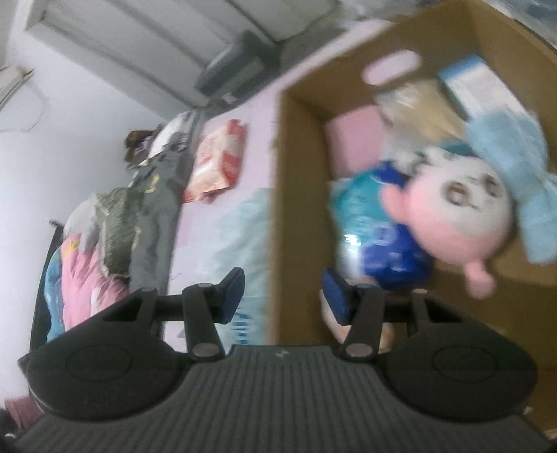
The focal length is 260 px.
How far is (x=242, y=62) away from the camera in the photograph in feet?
5.271

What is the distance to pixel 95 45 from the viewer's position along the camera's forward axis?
177.5cm

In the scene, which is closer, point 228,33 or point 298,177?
point 298,177

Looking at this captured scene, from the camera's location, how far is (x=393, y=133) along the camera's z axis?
25.9 centimetres

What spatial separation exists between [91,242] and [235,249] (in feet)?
3.274

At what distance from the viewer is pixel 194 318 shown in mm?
72

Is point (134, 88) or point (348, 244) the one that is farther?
point (134, 88)

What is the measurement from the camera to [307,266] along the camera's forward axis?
8.87 inches

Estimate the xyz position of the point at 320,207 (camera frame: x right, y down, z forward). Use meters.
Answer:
(0.039, -0.006, 0.273)

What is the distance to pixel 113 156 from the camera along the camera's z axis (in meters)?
2.500

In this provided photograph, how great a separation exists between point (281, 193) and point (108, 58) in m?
3.046

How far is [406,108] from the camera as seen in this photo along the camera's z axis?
259 millimetres

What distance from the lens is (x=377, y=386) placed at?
0.043m

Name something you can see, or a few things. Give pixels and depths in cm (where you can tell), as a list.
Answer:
- blue bag (386, 240): 21.4 cm
- pink plush toy (456, 213): 15.2 cm
- light blue plush (512, 157)

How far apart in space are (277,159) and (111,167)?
298.6 cm

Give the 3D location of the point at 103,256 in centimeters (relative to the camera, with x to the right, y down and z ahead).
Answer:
(-53.1, 12.8, 63.0)

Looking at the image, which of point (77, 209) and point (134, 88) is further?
point (134, 88)

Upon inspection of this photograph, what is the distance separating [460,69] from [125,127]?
10.362ft
